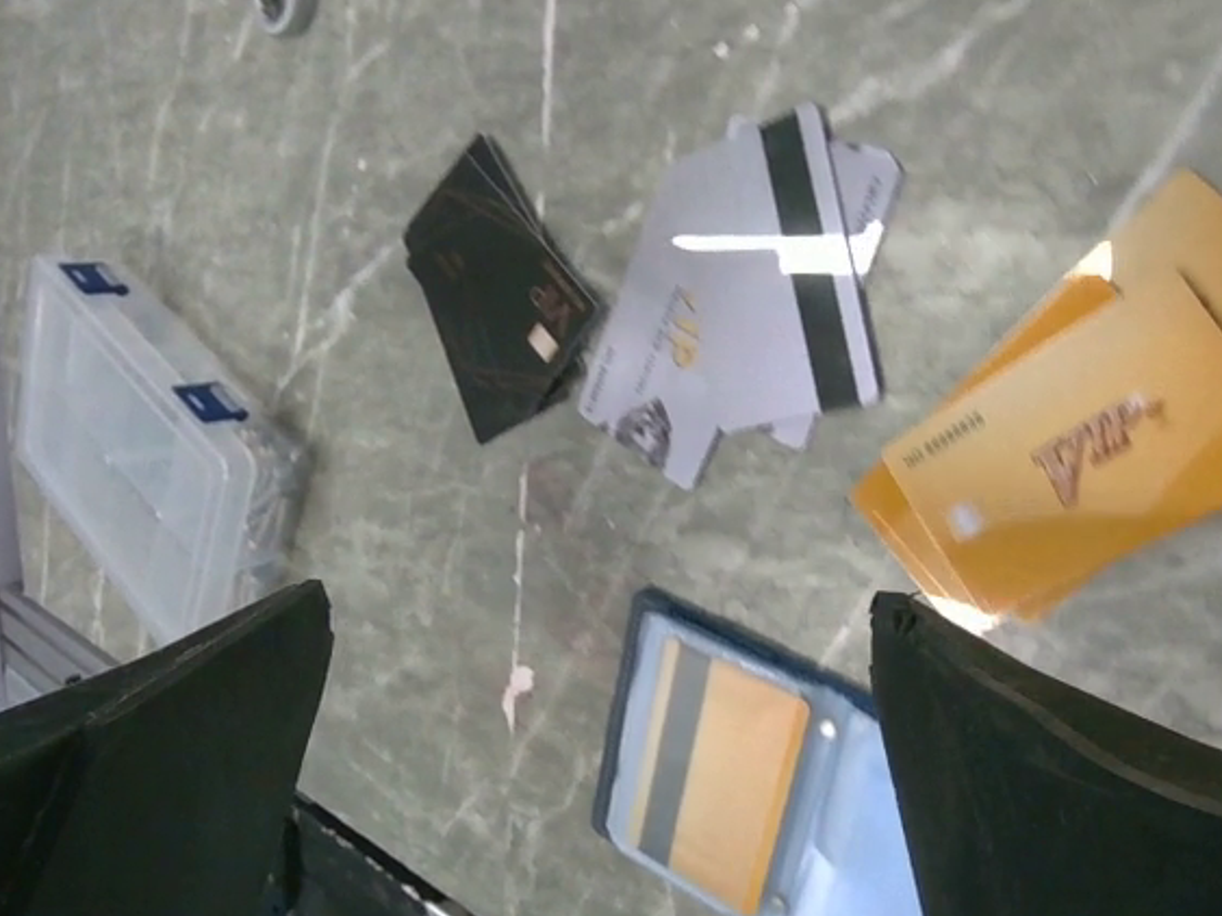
(1) If the black VIP card located at <513, 302> is struck on the side facing toward the tucked gold card located at <723, 741>, which way does it get knocked from the camera's view, right or left?
Solution: left
(2) Between the tucked gold card located at <723, 741> and the orange-gold card located at <1127, 433>, which would min() with key set to pixel x return, the tucked gold card located at <723, 741> or the orange-gold card located at <1127, 433>?
Solution: the tucked gold card
(3) Treated as a south-up map, would the tucked gold card located at <723, 741> lie to the north of the black VIP card located at <513, 302>?
Solution: yes
